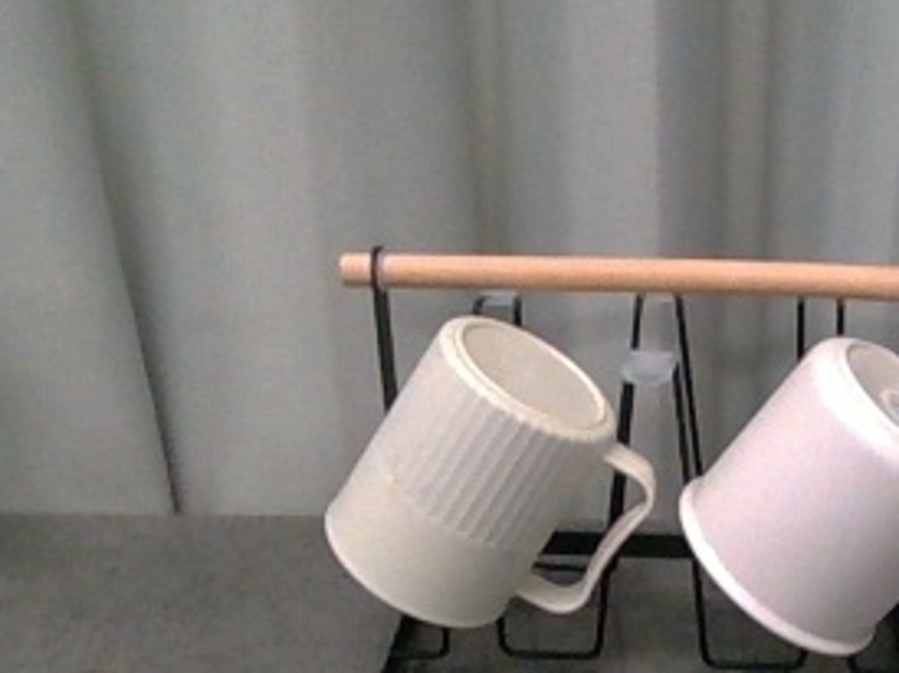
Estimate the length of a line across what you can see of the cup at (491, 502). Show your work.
True size ~ 11.4 cm
Edge pixels: (417, 619), (576, 370)
Size in pixels = sqrt((576 - 417)**2 + (619 - 370)**2) = 295 px
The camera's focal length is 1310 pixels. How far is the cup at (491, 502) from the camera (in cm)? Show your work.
Depth = focal length * true size / size in pixels = 1310 * 11.4 / 295 = 50.6 cm
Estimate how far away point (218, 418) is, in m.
0.69
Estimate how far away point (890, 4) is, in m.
0.58
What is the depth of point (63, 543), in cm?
67.7
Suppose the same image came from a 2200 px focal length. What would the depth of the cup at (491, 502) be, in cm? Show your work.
Depth = focal length * true size / size in pixels = 2200 * 11.4 / 295 = 85.0 cm
